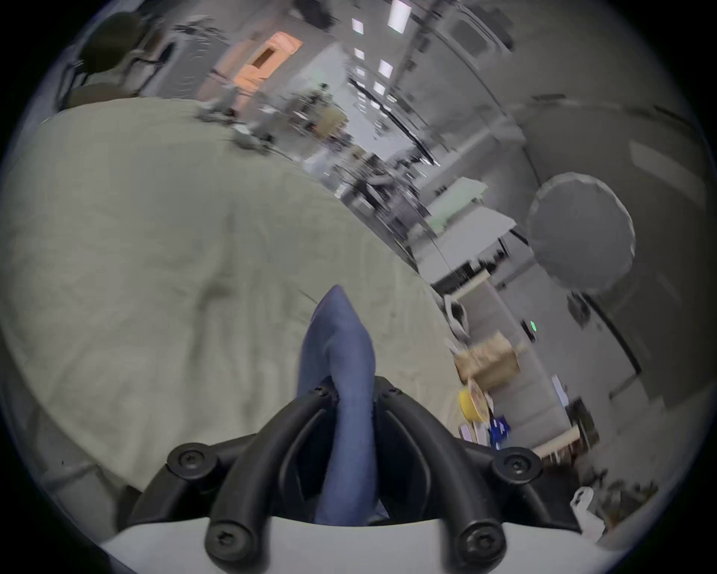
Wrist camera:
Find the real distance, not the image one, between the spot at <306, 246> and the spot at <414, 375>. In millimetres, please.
Roughly 439 millimetres.

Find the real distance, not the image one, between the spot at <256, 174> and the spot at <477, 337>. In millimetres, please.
Roughly 1317 millimetres.

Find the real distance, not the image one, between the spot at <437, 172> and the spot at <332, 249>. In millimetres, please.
Roughly 5971 millimetres.

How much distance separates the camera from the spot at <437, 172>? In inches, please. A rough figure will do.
Estimated at 203 inches.

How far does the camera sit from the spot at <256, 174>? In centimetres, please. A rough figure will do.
56 centimetres, roughly.

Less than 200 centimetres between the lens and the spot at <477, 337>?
yes

